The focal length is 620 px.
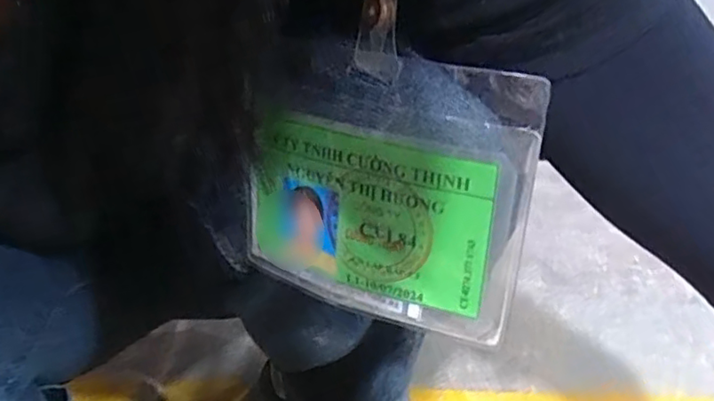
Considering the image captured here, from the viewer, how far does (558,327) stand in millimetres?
689

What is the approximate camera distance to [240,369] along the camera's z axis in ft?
2.090

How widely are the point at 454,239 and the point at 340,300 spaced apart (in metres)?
0.049

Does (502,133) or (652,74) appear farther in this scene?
(652,74)

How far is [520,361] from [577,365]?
5.9 centimetres

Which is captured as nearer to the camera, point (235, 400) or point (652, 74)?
point (652, 74)

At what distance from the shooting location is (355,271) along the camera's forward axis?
0.663 ft

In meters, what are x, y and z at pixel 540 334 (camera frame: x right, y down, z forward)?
(0.202, 0.147, 0.684)

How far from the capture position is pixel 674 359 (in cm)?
64.2

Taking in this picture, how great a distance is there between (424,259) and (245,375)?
0.488 metres

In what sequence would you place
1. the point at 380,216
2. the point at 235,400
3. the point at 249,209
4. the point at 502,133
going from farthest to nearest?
the point at 235,400 > the point at 249,209 > the point at 380,216 > the point at 502,133

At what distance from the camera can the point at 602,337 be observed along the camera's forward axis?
677mm

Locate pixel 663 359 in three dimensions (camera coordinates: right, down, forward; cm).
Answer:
(31.9, 16.6, 64.5)

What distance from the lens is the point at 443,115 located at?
0.173 metres

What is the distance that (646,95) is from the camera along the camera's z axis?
0.246 m

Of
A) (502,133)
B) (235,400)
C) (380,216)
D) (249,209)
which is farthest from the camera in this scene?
(235,400)

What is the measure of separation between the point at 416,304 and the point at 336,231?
0.035 meters

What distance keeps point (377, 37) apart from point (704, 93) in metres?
0.140

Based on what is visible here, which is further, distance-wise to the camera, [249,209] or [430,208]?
[249,209]

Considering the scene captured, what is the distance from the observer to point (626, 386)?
0.621 metres

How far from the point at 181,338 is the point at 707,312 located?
57.5 cm

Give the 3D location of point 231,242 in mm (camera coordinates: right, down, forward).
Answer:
(-47, 16, 233)

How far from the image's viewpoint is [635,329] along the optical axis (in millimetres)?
682
